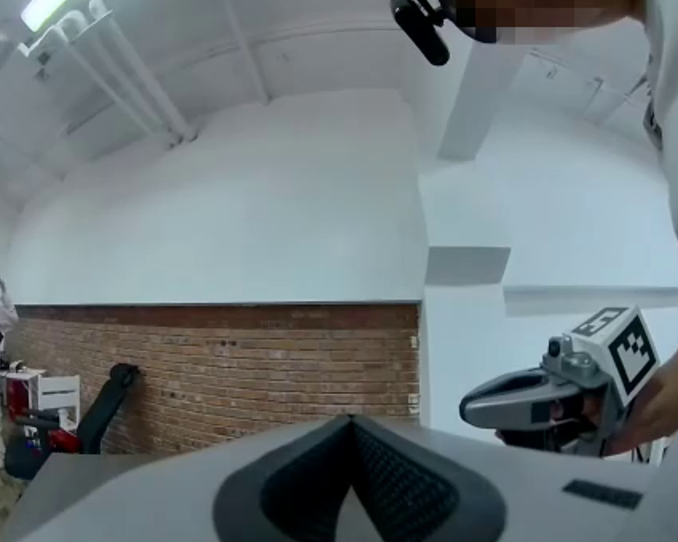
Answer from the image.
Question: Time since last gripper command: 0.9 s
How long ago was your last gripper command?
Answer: 0.9 seconds ago.

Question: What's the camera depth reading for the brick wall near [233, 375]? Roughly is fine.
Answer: 4 feet

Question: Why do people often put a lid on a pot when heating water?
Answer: A lid traps heat and steam, so the water boils sooner and uses less energy.

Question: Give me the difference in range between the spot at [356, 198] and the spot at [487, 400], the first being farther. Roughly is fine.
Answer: 4 feet

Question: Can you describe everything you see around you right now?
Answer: I'm in a high-ceilinged room with white walls, a brick section along the lower part of one wall, and pipes running overhead. On the right, a hand holds a grey gripper device with black-and-white square markers on it, and part of another arm shows at the top right. My own gripper's dark fingers are at the bottom, over a grey surface, and there is a dark chair with some clutter on the left.

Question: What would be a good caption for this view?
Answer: A hand holds a marker-covered gripper in a tall white room with a brick lower wall.

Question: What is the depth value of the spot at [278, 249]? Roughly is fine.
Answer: 4 feet

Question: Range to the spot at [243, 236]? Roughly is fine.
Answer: 5 feet

